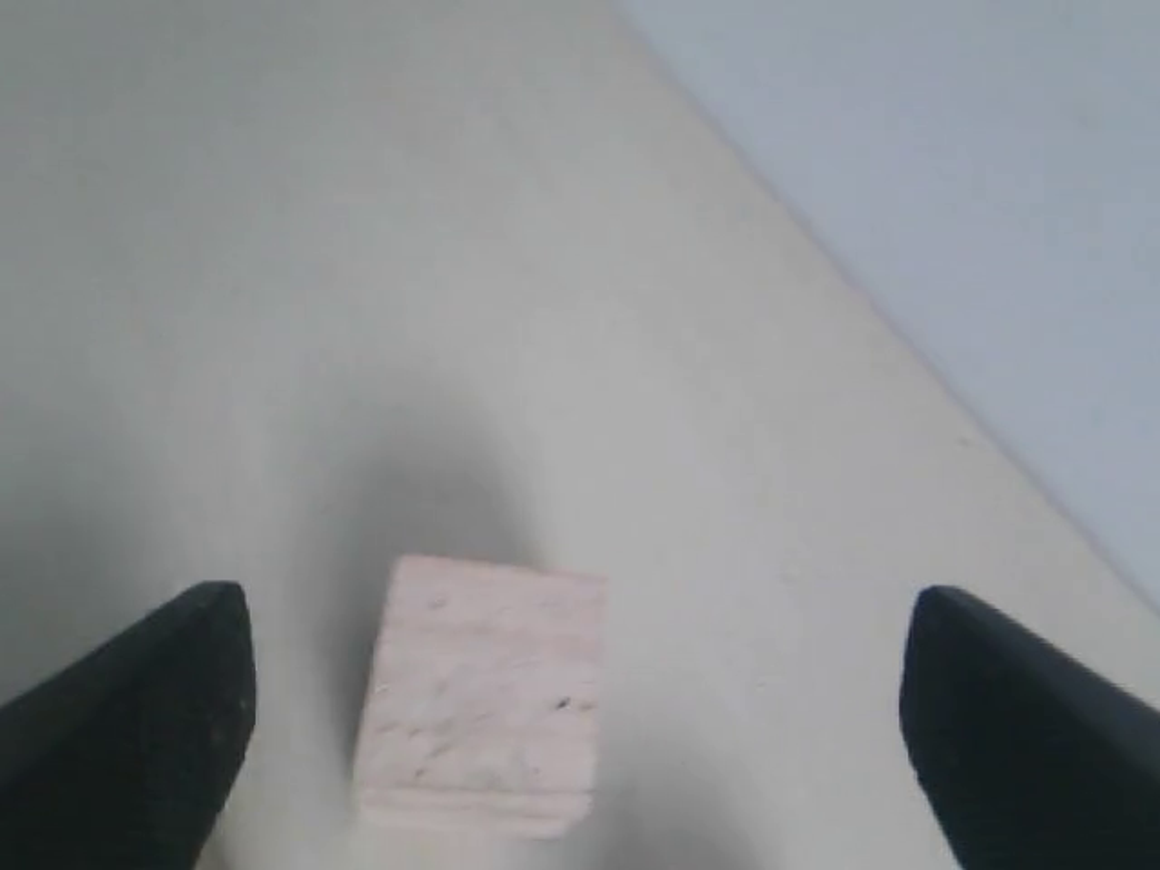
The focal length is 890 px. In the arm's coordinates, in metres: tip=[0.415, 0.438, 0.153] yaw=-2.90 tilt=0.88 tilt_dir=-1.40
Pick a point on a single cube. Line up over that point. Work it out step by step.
Single cube: pixel (481, 716)
Spot straight below the gripper: (520, 766)
Error right in the image: about -0.010 m
Error up in the image: about 0.012 m
Image right, in the arm's axes = (cos(yaw), sin(yaw)) = (cos(-2.90), sin(-2.90)) = (-0.971, -0.239)
Image up, in the arm's axes = (-sin(yaw), cos(yaw)) = (0.239, -0.971)
Move = error right * image right + error up * image up = -0.010 * (-0.971, -0.239) + 0.012 * (0.239, -0.971) = (0.013, -0.009) m
Goal = tip + move = (0.415, 0.438) + (0.013, -0.009) = (0.428, 0.429) m
Length of the move = sqrt(0.013^2 + (-0.009)^2) = 0.016 m
Already lined up (within 0.02 m)? 0.016 < 0.02, so yes
